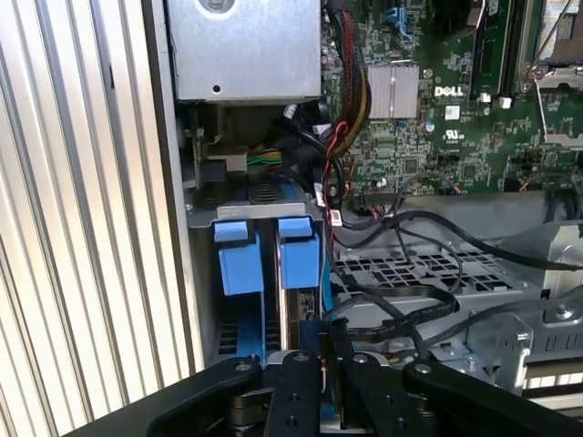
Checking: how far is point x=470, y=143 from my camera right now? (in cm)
33.4 centimeters
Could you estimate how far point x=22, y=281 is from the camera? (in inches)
12.7 inches
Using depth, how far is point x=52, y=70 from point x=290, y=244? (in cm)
25.2 centimeters
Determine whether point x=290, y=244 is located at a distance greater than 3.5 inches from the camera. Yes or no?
yes
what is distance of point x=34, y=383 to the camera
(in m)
0.348 meters
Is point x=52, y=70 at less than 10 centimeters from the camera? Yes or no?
no
